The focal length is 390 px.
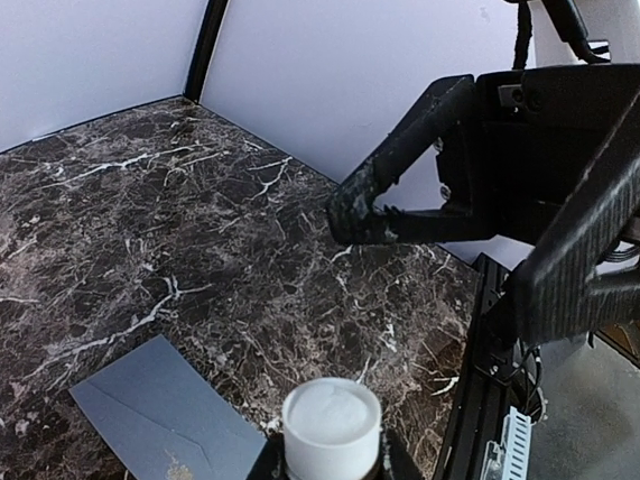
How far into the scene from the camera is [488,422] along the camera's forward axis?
0.401 meters

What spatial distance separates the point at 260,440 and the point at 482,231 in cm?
26.3

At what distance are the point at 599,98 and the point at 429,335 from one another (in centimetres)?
43.6

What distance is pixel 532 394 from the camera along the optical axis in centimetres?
45.8

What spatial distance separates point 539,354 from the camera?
503 millimetres

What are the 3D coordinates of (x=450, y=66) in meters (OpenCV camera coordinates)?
(0.222, -0.297, 0.589)

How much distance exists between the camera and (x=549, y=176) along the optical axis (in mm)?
122

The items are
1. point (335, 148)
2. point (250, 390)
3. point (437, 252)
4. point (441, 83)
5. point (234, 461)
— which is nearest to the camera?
point (441, 83)

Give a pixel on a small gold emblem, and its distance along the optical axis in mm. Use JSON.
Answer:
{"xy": [178, 470], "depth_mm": 255}

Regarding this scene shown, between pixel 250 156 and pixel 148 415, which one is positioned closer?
pixel 148 415

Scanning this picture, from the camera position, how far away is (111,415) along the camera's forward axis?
0.869 feet

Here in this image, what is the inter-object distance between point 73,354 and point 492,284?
0.633m

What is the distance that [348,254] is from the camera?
553mm

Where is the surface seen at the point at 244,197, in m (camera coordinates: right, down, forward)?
(-0.112, -0.063, 0.564)

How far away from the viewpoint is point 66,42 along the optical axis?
46.0 centimetres

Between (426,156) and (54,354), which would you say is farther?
(426,156)

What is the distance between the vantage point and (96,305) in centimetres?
33.9

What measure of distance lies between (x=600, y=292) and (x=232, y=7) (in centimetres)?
85.3
